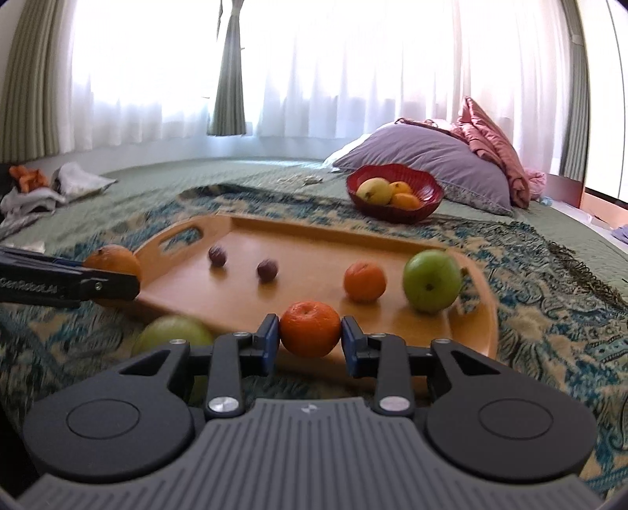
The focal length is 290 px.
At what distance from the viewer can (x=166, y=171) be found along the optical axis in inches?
44.69

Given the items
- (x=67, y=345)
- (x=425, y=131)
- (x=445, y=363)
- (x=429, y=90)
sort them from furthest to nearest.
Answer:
1. (x=429, y=90)
2. (x=425, y=131)
3. (x=67, y=345)
4. (x=445, y=363)

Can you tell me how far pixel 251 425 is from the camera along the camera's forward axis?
0.165ft

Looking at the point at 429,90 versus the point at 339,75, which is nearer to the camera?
the point at 429,90

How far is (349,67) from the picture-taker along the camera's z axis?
1.480 m

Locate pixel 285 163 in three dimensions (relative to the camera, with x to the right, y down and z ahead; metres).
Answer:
(-0.133, -0.449, 1.482)

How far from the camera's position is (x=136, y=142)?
1.168m

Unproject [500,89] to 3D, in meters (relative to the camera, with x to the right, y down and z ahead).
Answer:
(1.101, -0.927, 1.242)

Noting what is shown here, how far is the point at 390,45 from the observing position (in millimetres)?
1347

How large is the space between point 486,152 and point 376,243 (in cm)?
79.0

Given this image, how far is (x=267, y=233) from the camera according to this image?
1.388 ft

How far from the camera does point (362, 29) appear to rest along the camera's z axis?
4.443 ft

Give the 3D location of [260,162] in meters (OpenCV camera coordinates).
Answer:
(-0.263, -0.459, 1.490)

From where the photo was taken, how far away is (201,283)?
0.939 ft

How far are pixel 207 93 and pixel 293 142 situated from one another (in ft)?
2.158

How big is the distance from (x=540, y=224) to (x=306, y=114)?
1.444 meters

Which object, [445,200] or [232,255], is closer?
[232,255]

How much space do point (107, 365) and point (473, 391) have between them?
0.227 m

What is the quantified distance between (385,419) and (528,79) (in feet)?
6.375

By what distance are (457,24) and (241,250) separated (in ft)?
5.860

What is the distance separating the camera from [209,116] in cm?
163.4

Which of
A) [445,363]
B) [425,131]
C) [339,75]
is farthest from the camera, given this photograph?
[339,75]

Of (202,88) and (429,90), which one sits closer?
(429,90)
